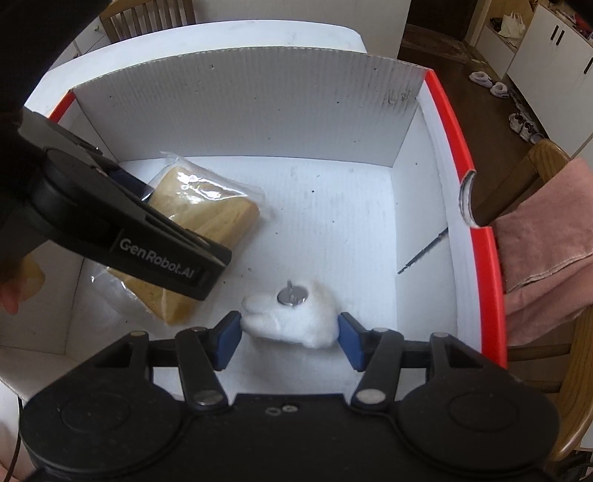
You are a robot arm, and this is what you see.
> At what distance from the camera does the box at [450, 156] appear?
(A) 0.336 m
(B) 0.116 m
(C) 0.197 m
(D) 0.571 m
(B)
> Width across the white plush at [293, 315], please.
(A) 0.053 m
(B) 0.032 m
(B)
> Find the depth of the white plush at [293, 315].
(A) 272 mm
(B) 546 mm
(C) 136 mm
(C)
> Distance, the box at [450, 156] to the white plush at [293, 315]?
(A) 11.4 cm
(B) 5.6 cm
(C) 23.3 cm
(A)
